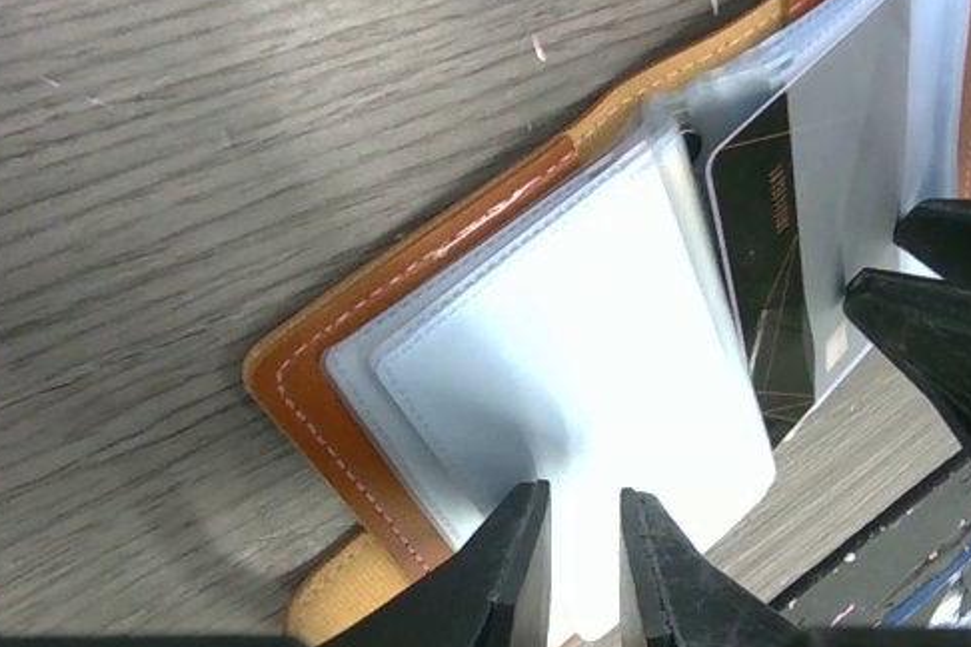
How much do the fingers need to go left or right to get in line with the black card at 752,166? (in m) 0.030 metres to the right.
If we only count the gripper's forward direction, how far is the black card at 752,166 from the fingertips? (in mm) 41 millimetres.
